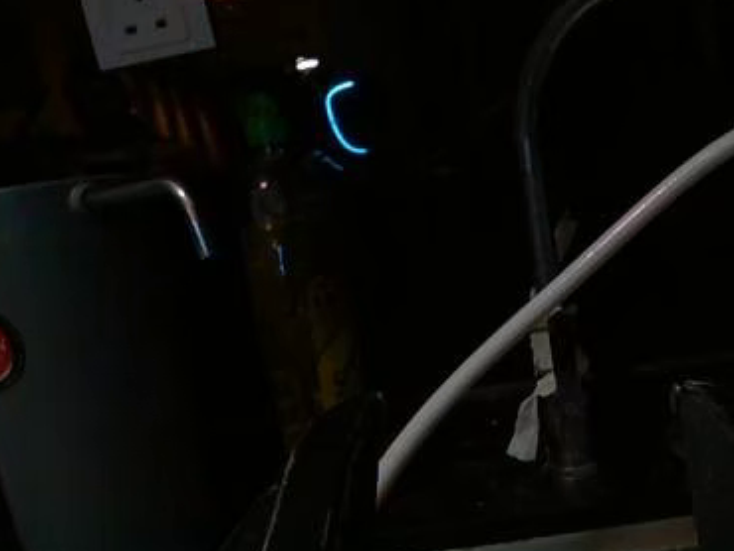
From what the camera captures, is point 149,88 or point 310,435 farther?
point 149,88

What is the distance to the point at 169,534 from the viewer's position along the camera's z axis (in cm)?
49.4

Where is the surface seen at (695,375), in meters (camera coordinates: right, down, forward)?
(0.232, 0.070, 0.539)

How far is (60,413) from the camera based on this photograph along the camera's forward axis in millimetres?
464

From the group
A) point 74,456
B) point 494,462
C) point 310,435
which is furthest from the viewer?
point 494,462

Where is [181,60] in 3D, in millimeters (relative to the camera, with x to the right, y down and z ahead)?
(-128, -151, 583)

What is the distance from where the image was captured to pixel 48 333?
45.5 cm

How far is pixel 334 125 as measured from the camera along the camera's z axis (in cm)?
57.6

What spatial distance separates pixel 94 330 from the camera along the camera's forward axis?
1.511 ft

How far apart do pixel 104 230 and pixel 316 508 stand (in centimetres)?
40.5

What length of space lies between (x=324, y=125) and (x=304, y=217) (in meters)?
0.100

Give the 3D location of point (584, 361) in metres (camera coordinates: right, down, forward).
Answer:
(0.131, 0.051, 0.466)

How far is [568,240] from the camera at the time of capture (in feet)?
1.731

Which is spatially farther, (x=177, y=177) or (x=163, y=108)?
(x=163, y=108)

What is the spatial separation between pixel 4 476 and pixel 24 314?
10.7cm

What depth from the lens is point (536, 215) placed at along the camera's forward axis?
489 mm

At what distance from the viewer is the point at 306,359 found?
0.504 metres

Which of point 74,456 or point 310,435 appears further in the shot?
point 74,456

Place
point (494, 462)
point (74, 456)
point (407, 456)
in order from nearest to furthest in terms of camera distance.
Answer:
point (407, 456) → point (74, 456) → point (494, 462)

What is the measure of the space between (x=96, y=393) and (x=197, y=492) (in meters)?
0.093

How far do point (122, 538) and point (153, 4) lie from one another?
35.3cm

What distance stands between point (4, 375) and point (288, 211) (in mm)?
181

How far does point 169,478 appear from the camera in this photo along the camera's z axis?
0.492 metres
